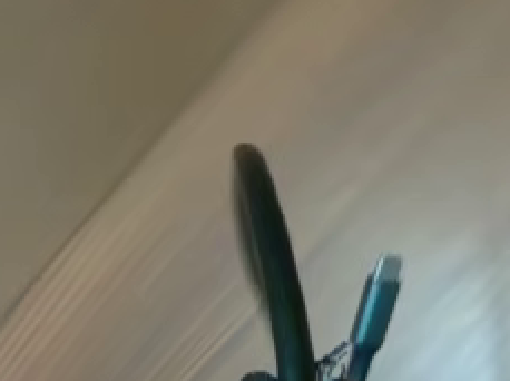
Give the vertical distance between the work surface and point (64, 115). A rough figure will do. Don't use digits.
nine centimetres
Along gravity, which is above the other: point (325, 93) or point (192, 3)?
point (192, 3)
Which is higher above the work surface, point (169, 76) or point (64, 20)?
point (64, 20)
